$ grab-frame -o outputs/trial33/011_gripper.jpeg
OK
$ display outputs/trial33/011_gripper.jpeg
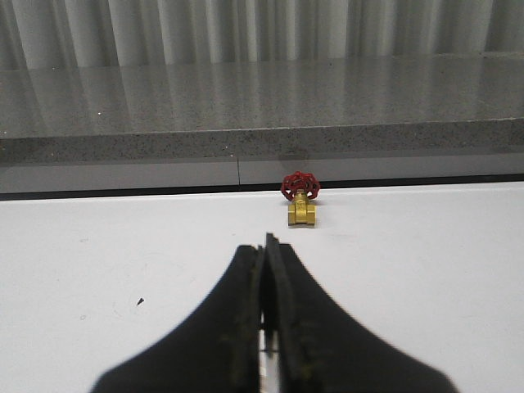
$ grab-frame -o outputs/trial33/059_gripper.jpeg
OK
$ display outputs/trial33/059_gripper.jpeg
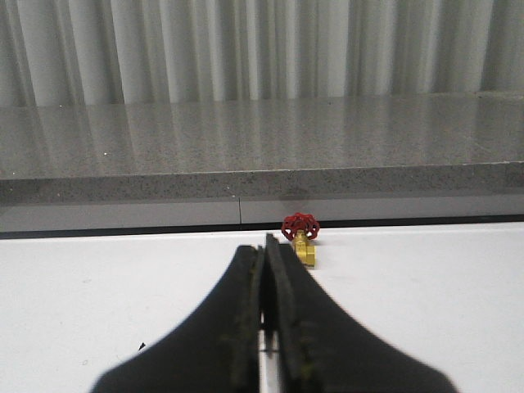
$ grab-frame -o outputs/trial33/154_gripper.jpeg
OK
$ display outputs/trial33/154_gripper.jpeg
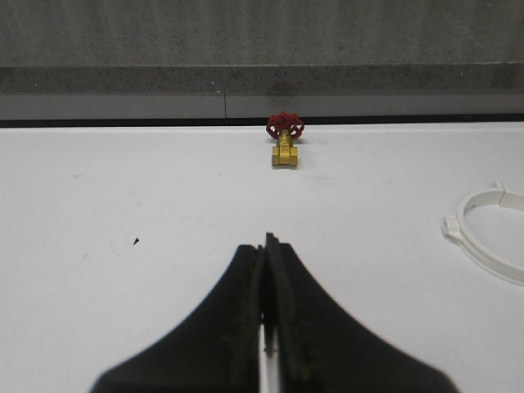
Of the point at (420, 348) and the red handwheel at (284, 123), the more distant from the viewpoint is the red handwheel at (284, 123).
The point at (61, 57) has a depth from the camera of 55.7 cm.
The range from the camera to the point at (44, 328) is 36.1 cm.
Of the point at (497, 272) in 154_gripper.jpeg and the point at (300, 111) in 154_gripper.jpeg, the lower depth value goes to the point at (497, 272) in 154_gripper.jpeg.
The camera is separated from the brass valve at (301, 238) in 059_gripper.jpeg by 52.9 cm.
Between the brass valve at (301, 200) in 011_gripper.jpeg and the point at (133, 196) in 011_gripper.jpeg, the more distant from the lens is the point at (133, 196) in 011_gripper.jpeg.
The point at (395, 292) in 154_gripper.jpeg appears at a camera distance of 38.3 cm.
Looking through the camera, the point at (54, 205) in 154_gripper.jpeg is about 48.7 cm away.
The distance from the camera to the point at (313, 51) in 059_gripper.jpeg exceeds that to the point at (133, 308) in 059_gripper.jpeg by 60.8 cm.
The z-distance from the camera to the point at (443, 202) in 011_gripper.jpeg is 53.8 cm.
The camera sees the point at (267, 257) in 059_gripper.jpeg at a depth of 11.7 cm.
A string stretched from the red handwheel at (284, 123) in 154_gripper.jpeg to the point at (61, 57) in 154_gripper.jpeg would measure 32.1 cm.
